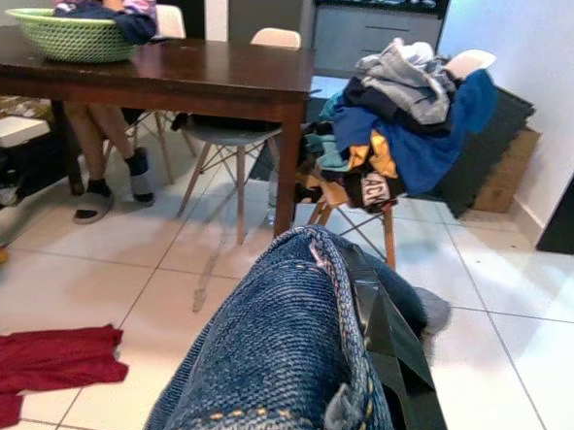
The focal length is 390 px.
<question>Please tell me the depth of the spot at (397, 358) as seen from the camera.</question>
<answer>7.0 cm</answer>
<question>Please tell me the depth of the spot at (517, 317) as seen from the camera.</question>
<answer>120.3 cm</answer>
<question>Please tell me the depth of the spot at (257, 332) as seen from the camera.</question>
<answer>6.9 cm</answer>
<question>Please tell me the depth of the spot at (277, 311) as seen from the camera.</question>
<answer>7.2 cm</answer>
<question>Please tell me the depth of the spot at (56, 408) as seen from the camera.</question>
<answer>87.0 cm</answer>
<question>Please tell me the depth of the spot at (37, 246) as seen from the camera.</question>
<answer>130.9 cm</answer>
